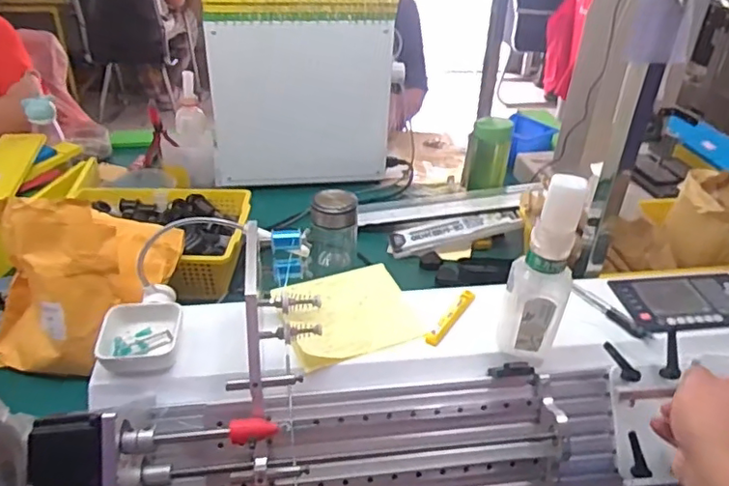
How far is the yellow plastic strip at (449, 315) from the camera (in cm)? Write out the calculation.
Opposite edges: (472, 292), (428, 344)
True size ~ 8.2 cm
Size in pixels = sqrt((472 - 428)**2 + (344 - 292)**2) = 68 px
Focal length ~ 580 px
Depth = focal length * true size / size in pixels = 580 * 8.2 / 68 = 69.9 cm
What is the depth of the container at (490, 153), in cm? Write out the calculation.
Opposite edges: (494, 117), (482, 189)
True size ~ 14.5 cm
Size in pixels = sqrt((494 - 482)**2 + (189 - 117)**2) = 73 px
Depth = focal length * true size / size in pixels = 580 * 14.5 / 73 = 115.2 cm
